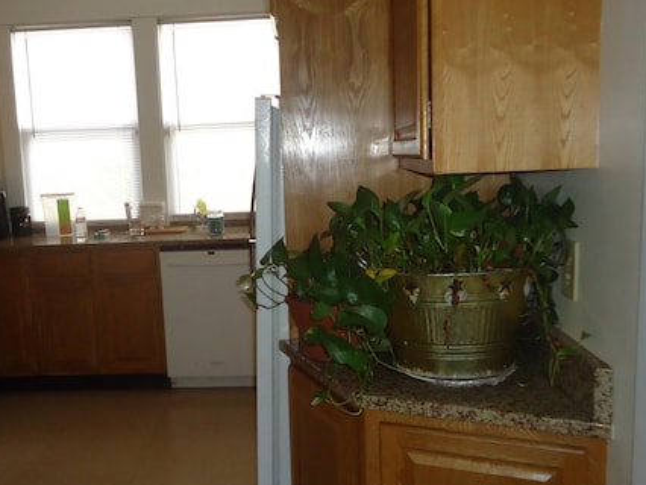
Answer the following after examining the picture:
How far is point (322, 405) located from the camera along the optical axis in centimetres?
162

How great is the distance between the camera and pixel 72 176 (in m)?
4.38

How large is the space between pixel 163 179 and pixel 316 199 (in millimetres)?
2680

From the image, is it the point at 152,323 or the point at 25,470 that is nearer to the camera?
the point at 25,470

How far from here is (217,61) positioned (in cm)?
432

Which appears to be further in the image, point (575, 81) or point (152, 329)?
point (152, 329)

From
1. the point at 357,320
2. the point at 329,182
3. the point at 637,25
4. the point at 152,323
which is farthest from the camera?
the point at 152,323

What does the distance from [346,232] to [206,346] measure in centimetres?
261

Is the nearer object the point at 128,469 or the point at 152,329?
the point at 128,469

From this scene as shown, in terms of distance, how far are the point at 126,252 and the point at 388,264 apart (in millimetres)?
2720

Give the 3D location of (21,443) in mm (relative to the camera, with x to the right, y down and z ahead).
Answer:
(-1511, 1010, 3267)

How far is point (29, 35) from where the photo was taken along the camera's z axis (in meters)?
4.27

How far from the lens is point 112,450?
3.17m

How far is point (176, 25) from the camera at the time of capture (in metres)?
4.30

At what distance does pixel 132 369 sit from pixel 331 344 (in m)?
2.83

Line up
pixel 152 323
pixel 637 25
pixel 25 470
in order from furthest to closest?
pixel 152 323 → pixel 25 470 → pixel 637 25

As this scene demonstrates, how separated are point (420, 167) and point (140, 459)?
2.20 metres

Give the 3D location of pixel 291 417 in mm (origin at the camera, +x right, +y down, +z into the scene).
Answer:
(-86, 480, 1848)

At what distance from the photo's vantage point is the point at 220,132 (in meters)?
4.38

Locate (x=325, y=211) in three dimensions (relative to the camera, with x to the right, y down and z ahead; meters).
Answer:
(0.00, -0.09, 1.89)

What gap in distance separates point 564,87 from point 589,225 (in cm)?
27

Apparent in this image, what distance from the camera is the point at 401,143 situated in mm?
1684

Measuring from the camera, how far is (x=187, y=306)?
12.8ft
